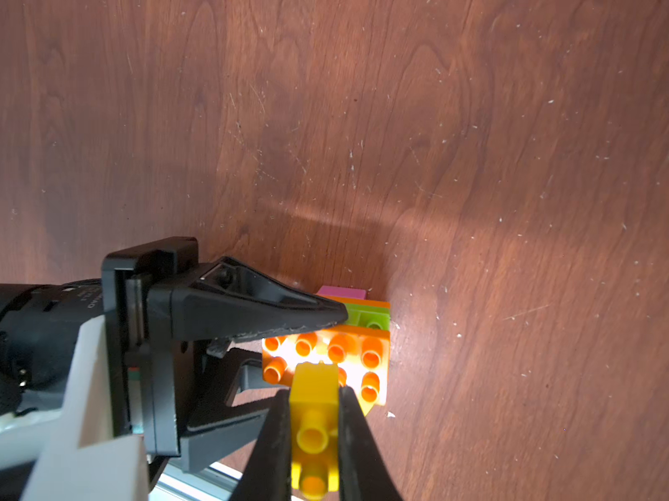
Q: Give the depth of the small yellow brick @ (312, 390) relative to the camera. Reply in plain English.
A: Depth: 8.2 centimeters.
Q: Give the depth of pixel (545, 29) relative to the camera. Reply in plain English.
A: Depth: 15.4 centimeters.
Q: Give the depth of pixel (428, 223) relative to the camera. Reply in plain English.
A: Depth: 18.1 centimeters.
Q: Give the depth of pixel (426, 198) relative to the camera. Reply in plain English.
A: Depth: 17.9 centimeters.
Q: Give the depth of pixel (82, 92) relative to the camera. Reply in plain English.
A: Depth: 20.7 centimeters.
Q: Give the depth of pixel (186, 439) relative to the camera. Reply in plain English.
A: Depth: 12.2 centimeters.
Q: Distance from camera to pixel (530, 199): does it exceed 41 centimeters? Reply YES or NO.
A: NO
